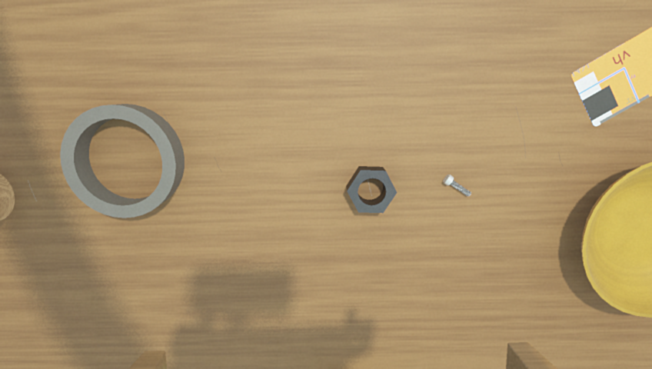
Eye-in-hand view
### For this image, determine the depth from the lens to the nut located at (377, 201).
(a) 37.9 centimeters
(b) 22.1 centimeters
(a) 37.9 centimeters

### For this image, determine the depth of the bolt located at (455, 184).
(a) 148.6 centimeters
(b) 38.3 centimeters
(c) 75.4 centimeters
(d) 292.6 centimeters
(b) 38.3 centimeters

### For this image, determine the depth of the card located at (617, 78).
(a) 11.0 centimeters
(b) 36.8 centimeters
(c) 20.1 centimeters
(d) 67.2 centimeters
(b) 36.8 centimeters

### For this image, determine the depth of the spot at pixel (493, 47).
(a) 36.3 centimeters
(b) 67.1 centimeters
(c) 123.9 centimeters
(a) 36.3 centimeters

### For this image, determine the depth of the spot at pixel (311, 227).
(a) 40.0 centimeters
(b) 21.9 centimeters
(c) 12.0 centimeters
(a) 40.0 centimeters

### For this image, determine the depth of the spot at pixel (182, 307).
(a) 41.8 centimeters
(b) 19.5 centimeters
(a) 41.8 centimeters

